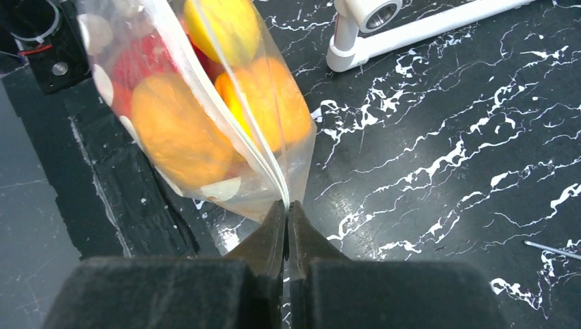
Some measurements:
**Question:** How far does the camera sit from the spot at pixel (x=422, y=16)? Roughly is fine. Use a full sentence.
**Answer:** The distance between the lens and the spot at pixel (x=422, y=16) is 405 mm.

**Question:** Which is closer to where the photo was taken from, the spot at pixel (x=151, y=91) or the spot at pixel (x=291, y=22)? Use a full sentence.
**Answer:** Out of the spot at pixel (x=151, y=91) and the spot at pixel (x=291, y=22), closest to the camera is the spot at pixel (x=151, y=91).

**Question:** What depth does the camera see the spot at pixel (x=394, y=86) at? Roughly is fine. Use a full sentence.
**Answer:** The spot at pixel (x=394, y=86) appears at a camera distance of 387 mm.

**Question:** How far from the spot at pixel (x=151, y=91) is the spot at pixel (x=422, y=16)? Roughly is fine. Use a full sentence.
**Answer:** As the crow flies, the spot at pixel (x=422, y=16) to the spot at pixel (x=151, y=91) is 383 mm.

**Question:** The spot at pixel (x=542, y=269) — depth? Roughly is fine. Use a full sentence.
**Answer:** In this image, the depth of the spot at pixel (x=542, y=269) is roughly 342 mm.

